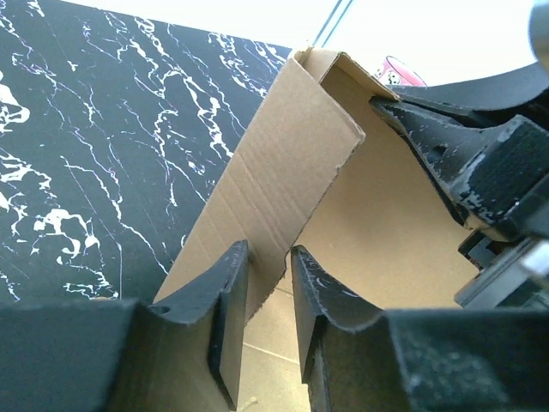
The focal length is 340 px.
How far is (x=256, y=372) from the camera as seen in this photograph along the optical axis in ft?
0.790

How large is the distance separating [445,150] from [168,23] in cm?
52.4

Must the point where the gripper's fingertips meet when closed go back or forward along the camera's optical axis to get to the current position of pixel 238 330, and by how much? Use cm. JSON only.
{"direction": "back", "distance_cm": 3.5}

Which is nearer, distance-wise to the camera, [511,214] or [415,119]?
[511,214]

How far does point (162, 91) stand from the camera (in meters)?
0.393

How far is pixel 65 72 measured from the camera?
1.094ft

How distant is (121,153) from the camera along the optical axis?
12.03 inches

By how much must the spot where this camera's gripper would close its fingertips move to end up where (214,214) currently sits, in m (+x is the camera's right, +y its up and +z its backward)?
(-0.029, 0.017, -0.020)

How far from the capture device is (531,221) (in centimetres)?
7.1

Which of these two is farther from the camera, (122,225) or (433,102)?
(122,225)

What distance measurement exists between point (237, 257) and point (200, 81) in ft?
1.264

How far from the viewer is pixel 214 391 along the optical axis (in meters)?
0.074

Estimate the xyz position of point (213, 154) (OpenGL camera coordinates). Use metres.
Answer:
(-0.069, 0.060, -0.368)

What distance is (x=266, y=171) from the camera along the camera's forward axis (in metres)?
0.146

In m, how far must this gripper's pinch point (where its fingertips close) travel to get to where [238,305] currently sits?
0.041

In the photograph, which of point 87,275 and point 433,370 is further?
point 87,275

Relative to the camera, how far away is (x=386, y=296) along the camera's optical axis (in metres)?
0.298

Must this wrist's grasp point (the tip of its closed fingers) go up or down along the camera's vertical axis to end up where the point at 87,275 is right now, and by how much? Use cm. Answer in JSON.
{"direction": "down", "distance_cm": 2.6}

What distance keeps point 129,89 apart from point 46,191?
0.549 feet

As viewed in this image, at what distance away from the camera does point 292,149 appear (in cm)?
13.6

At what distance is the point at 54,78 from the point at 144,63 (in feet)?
0.384

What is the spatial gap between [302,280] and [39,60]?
36.8 centimetres

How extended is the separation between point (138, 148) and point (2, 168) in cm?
10.7

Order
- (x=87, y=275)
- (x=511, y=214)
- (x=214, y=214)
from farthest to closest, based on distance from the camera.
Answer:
(x=87, y=275) → (x=214, y=214) → (x=511, y=214)

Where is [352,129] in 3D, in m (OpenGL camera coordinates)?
(0.027, 0.028, -0.117)

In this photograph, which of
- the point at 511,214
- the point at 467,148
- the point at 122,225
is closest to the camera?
the point at 511,214

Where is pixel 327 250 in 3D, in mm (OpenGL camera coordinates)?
(41, -32, -264)
